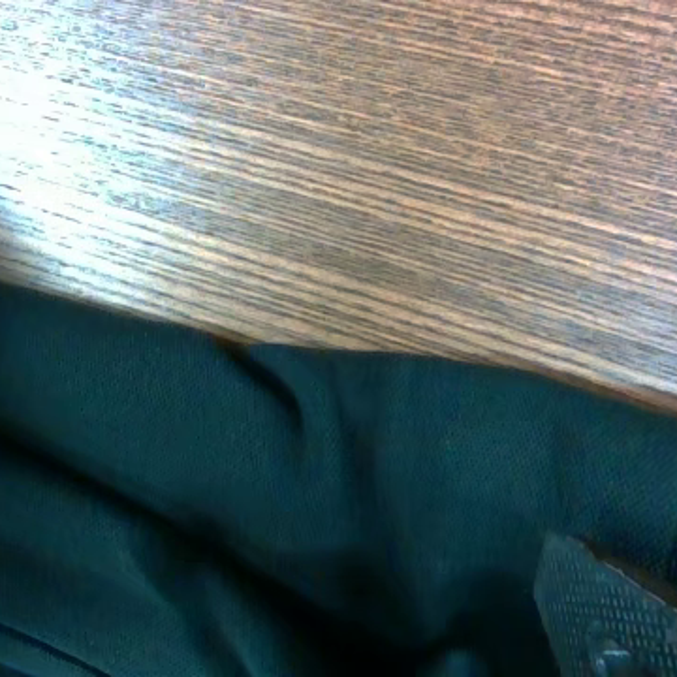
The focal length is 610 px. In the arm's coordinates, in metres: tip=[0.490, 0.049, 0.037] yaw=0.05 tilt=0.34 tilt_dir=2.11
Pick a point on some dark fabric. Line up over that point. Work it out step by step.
Dark fabric: at (262, 508)
Where the gripper would land: (291, 468)
Offset right in the image: about -0.007 m
Offset up in the image: about -0.011 m
Image right, in the arm's axes = (cos(yaw), sin(yaw)) = (cos(0.05), sin(0.05)) = (0.999, 0.050)
Image up, in the arm's axes = (-sin(yaw), cos(yaw)) = (-0.050, 0.999)
Move = offset right * image right + offset up * image up = -0.007 * (0.999, 0.050) + (-0.011) * (-0.050, 0.999) = (-0.006, -0.011) m
New position = tip + move = (0.490, 0.049) + (-0.006, -0.011) = (0.484, 0.038) m
Length of the move = sqrt((-0.006)^2 + (-0.011)^2) = 0.013 m
Lined up before moving (within 0.02 m)? 0.013 < 0.02, so yes
